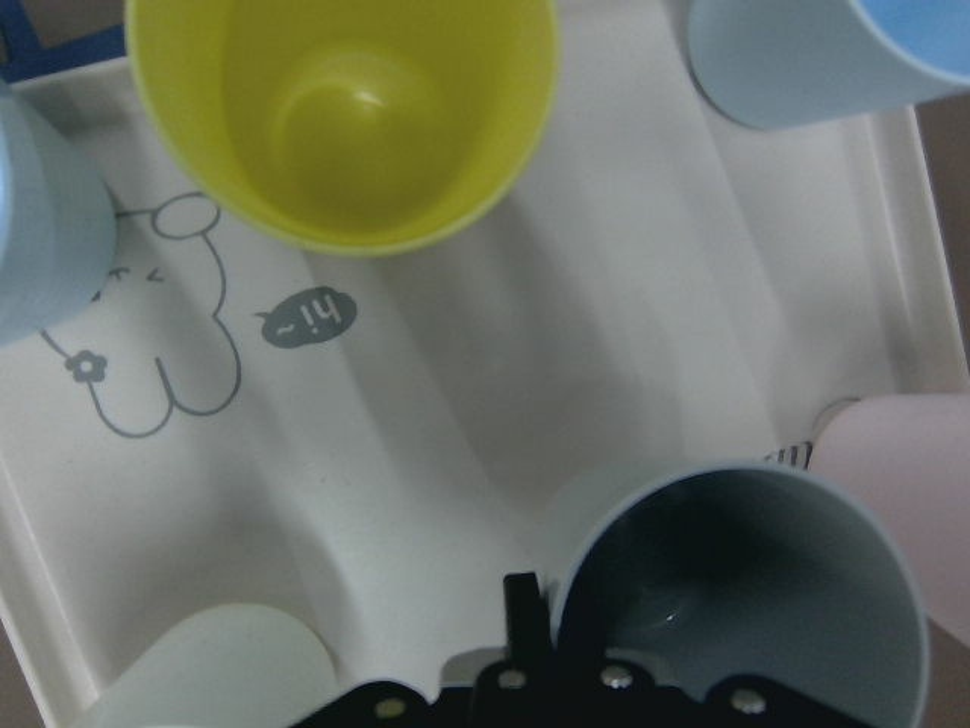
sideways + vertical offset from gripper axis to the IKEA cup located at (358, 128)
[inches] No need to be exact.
2 inches to the left, 5 inches up
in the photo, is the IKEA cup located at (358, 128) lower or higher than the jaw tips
higher
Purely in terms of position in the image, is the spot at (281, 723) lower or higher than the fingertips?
lower
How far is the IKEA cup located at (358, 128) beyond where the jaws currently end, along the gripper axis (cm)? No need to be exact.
about 6 centimeters
